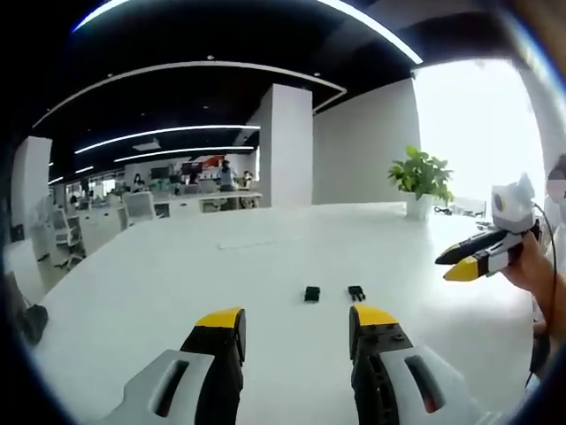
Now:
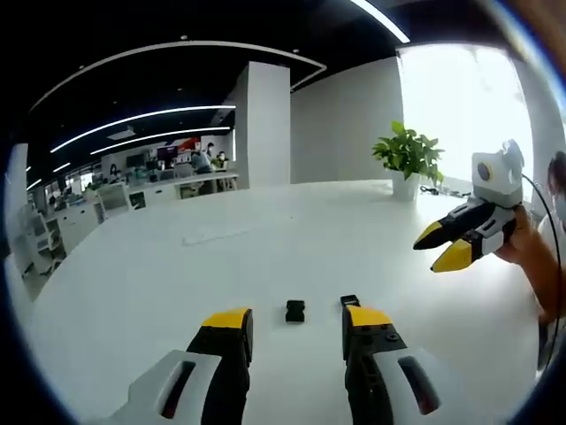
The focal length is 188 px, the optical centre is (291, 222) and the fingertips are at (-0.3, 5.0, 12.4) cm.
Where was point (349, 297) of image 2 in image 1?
[356, 288]
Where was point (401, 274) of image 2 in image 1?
[412, 287]
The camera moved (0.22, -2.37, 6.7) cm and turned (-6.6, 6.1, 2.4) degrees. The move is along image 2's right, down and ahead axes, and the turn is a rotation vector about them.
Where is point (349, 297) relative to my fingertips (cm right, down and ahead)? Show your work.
In image 1: (356, 288)
Lens distortion: small
With the camera's turn undone = (356, 288) rotated by (6.6, -6.1, -2.4) degrees = (335, 261)
Shift in y = 261 - 297 = -36 px
Pixels from centre = 261 - 222 = 39 px
Depth = (focal length * move down - pixels from centre * move ahead) / shift = (188 * (-2.37) - 39 * 6.7) / (-36) = (-445.56 - 261.3) / (-36) = -706.86 / (-36) = 19.6 cm
Right of the camera: about 6.7 cm
Down from the camera: about 8.7 cm
Offset = (right, down, depth) - fingertips = (6.7, 8.7, 19.6) - (-0.3, 5.0, 12.4) = (7.0, 3.7, 7.2) cm
Between the fingers? no
